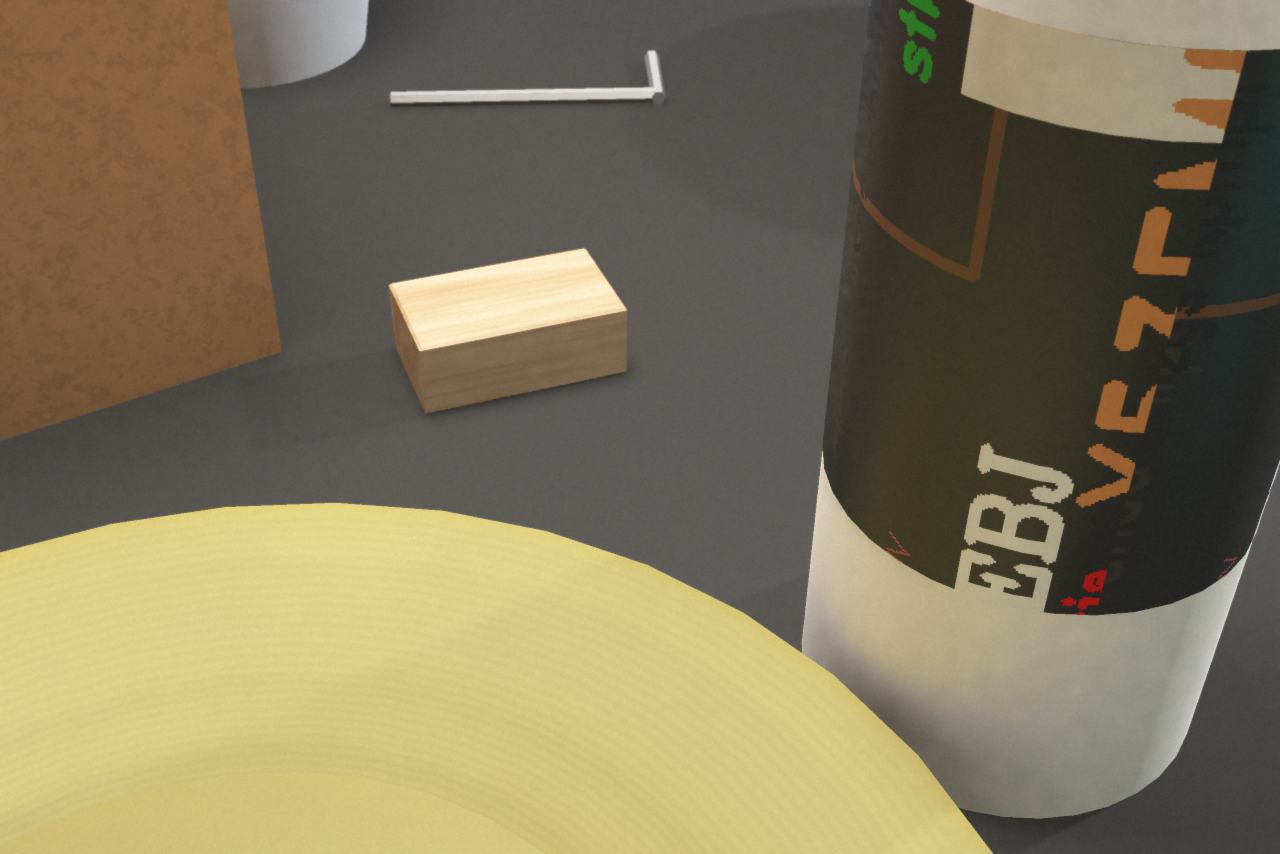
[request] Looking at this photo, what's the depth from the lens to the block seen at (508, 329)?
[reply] 28.5 cm
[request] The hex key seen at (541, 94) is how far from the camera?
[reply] 39.4 cm
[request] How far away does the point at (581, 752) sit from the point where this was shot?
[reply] 21.2 cm
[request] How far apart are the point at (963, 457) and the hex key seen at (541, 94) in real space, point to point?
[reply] 23.8 cm
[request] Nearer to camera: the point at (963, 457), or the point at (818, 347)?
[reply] the point at (963, 457)
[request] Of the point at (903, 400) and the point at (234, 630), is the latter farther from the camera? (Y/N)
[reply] Y
